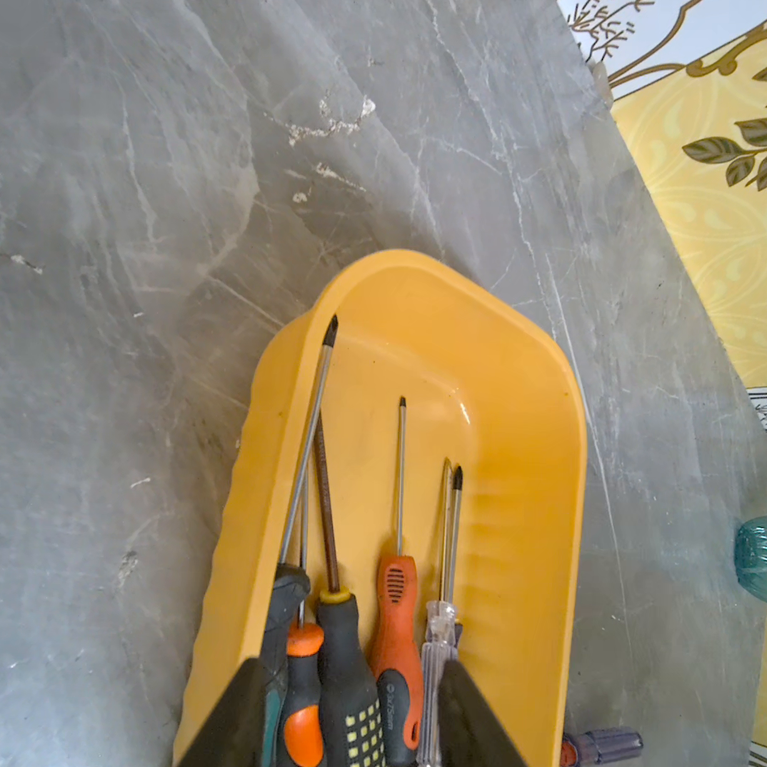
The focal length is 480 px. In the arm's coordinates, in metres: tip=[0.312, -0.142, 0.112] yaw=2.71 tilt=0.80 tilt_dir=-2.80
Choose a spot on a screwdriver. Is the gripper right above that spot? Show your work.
Screwdriver: at (352, 724)
Going straight down, the gripper lands at: (237, 613)
Gap right in the picture ≈ 0.064 m
Gap up in the picture ≈ -0.063 m
Picture right, in the arm's axes = (cos(yaw), sin(yaw)) = (cos(2.71), sin(2.71)) = (-0.908, 0.418)
Picture up, in the arm's axes = (-sin(yaw), cos(yaw)) = (-0.418, -0.908)
Move = gap right × picture right + gap up × picture up = 0.064 × (-0.908, 0.418) + (-0.063) × (-0.418, -0.908) = (-0.032, 0.084) m
Goal = tip + move = (0.312, -0.142) + (-0.032, 0.084) = (0.280, -0.058) m
Length of the move = √((-0.032)² + 0.084²) = 0.090 m
Lined up (within 0.02 m)? 0.090 ≥ 0.02, so no
